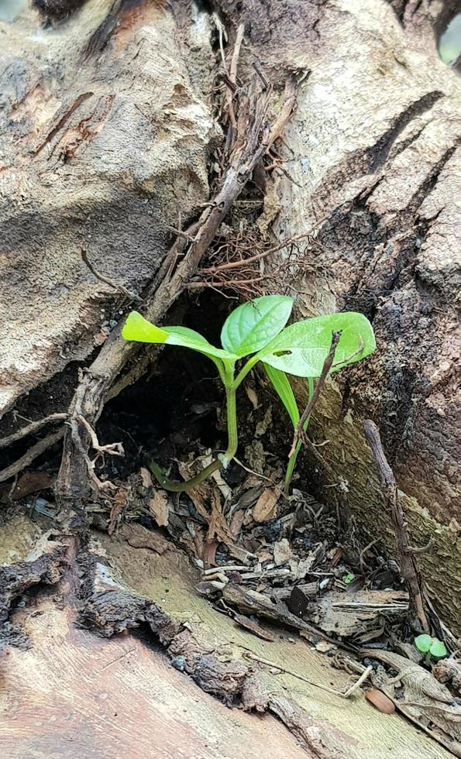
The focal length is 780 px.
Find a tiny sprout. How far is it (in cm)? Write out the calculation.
Position in the image: (268, 351)
Opposite edges: (126, 339), (370, 325)
Size in pixels = √((370 − 126)² + (339 − 325)²) = 244 px
Actual size ≈ 8.8 cm
Distance from the camera = focal length × actual size ÷ size in pixels = 780 × 8.8 ÷ 244 = 28.1 cm
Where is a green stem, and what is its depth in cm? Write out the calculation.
Position in the image: (299, 442)
Opposite edges: (285, 493), (311, 377)
Size in pixels = √((311 − 285)² + (493 − 377)²) = 119 px
Actual size ≈ 4.9 cm
Distance from the camera = focal length × actual size ÷ size in pixels = 780 × 4.9 ÷ 119 = 32.1 cm
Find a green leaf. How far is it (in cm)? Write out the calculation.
Position in the image: (318, 342)
Opposite edges: (260, 358), (372, 331)
Size in pixels = √((372 − 260)² + (358 − 331)²) = 115 px
Actual size ≈ 4.0 cm
Distance from the camera = focal length × actual size ÷ size in pixels = 780 × 4.0 ÷ 115 = 27.1 cm
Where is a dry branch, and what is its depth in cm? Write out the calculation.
Position in the image: (397, 524)
Opposite edges: (369, 419), (425, 631)
Size in pixels = √((425 − 369)² + (631 − 419)²) = 219 px
Actual size ≈ 7.6 cm
Distance from the camera = focal length × actual size ÷ size in pixels = 780 × 7.6 ÷ 219 = 27.1 cm
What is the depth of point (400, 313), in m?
0.283
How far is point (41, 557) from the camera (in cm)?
25.3
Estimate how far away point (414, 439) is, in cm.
27.9
